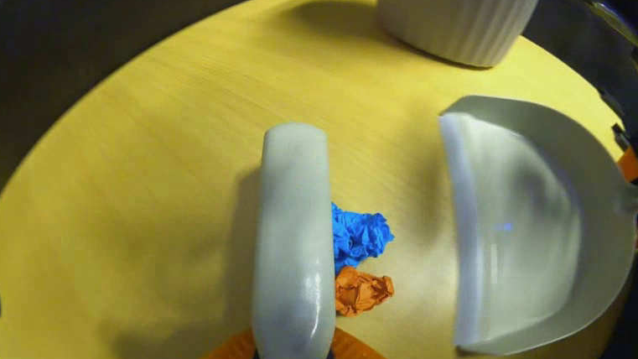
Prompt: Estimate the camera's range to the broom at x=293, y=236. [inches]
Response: About 5 inches.

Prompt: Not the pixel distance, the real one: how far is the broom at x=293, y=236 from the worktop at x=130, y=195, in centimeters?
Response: About 14 centimeters.

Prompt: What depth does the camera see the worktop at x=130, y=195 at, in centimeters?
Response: It's roughly 17 centimeters from the lens.

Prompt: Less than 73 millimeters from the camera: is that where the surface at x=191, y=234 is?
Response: No

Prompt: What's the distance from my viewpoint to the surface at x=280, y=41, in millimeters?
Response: 260 millimeters.

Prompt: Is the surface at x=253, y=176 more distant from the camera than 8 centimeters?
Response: Yes

